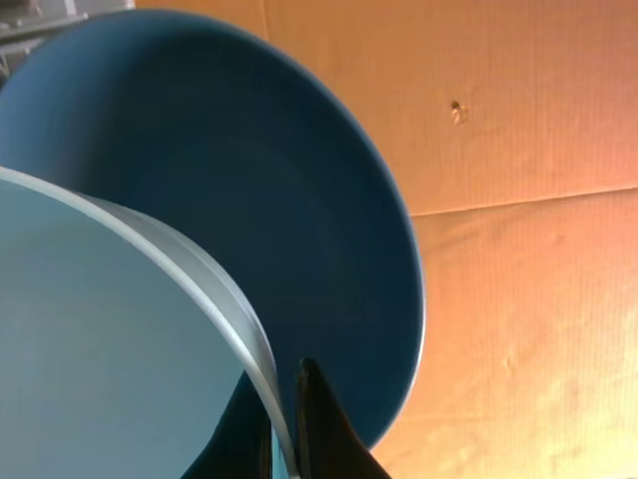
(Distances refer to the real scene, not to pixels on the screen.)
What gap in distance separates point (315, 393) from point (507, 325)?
1.721ft

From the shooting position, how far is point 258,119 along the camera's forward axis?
166 millimetres

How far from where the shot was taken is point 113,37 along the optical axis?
150 millimetres

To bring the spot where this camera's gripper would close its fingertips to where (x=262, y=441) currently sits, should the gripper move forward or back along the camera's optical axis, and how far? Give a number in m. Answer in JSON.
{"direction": "back", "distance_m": 0.024}

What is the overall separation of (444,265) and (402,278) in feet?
1.305

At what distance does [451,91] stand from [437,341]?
301mm

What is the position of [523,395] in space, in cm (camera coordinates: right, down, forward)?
(26.2, 20.1, 57.4)

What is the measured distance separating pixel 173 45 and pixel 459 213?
415 mm

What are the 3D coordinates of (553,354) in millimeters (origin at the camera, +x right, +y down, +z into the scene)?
(289, 142, 553)

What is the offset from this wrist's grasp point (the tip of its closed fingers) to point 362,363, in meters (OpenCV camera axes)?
(0.024, 0.014, 0.075)

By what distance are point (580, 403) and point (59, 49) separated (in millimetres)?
662

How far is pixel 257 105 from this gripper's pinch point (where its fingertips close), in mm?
109

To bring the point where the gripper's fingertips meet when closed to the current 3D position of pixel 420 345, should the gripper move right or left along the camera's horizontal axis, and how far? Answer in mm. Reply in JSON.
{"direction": "right", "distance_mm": 41}

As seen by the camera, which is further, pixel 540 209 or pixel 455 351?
pixel 455 351

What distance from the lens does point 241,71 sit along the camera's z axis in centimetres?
15.1

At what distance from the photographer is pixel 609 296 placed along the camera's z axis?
52.4 cm

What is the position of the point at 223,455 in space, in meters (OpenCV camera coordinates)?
(-0.014, 0.031, 0.060)

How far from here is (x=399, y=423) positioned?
60.3 cm

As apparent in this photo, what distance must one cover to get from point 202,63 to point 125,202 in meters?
0.089

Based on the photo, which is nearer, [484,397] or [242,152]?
[242,152]

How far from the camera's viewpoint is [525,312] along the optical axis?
0.538 metres

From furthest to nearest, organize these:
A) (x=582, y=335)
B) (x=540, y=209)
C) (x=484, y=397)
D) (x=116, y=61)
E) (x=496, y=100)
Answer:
1. (x=484, y=397)
2. (x=582, y=335)
3. (x=540, y=209)
4. (x=496, y=100)
5. (x=116, y=61)

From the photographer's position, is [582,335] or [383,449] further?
[383,449]

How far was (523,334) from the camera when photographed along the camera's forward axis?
54.8 cm

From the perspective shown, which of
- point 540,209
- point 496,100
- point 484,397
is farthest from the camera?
point 484,397

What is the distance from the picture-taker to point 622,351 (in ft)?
1.789

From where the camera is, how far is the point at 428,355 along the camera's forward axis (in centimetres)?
56.7
